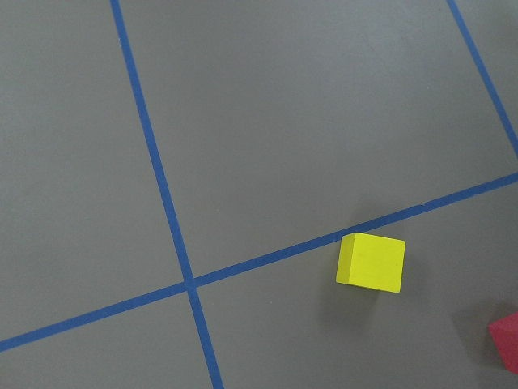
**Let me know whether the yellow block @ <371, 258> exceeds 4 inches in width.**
No.

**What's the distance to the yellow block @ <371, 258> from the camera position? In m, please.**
About 0.349 metres.

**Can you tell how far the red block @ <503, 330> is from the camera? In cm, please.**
About 36.6 centimetres.

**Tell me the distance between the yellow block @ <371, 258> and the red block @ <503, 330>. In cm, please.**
About 15.4 centimetres.

